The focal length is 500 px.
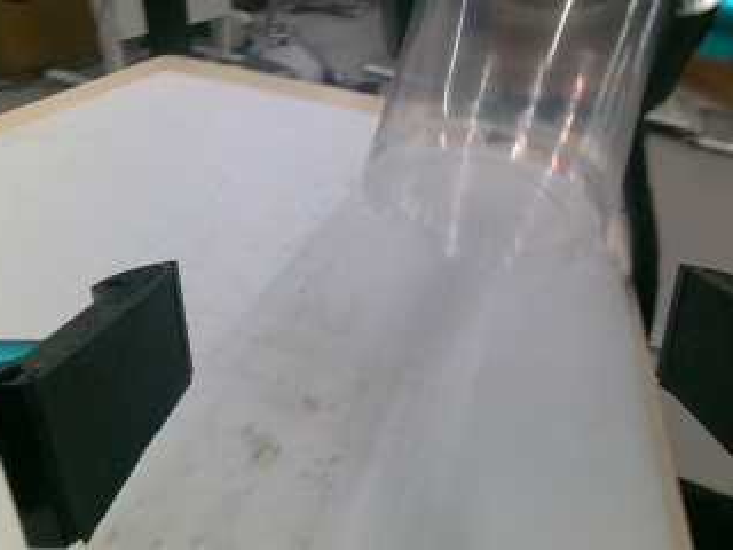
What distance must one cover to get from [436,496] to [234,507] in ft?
0.267

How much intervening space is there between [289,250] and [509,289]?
0.480 ft

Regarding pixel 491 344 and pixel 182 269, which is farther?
pixel 182 269

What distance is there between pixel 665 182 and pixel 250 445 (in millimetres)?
2361

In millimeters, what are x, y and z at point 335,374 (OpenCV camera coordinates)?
(-15, 50, 251)

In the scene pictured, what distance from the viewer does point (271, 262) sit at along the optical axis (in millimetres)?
319

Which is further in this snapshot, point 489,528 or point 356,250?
point 356,250

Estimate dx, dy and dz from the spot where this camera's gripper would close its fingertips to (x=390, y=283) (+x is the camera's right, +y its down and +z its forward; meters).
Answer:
(0.003, -0.002, 0.202)

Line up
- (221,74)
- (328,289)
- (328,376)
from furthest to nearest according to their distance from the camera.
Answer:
(221,74) > (328,289) > (328,376)

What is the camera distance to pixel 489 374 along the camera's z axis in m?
0.263

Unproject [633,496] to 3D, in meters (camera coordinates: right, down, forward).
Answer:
(0.118, 0.098, 0.216)

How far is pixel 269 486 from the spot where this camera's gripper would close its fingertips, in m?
0.130

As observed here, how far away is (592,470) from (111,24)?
2292mm

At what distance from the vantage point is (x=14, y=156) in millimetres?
387

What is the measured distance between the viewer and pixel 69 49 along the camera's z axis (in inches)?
90.76

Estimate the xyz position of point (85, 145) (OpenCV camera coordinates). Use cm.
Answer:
(-23.1, -10.7, 41.3)

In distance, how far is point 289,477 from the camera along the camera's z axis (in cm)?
20.6

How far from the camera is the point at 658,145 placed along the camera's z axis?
2.454m

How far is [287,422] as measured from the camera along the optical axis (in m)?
0.227

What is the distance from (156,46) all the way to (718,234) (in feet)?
6.402

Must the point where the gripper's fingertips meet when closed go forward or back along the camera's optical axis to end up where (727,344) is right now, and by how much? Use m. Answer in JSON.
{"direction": "back", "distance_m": 0.032}

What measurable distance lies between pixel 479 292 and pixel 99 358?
0.896 feet

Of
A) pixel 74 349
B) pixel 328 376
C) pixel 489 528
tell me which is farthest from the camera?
pixel 328 376

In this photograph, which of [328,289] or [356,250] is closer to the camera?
[328,289]

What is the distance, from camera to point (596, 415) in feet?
0.816

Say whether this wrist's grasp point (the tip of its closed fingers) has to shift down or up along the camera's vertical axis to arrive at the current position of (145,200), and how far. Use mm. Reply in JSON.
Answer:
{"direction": "up", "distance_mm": 61}

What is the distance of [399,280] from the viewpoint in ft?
1.042
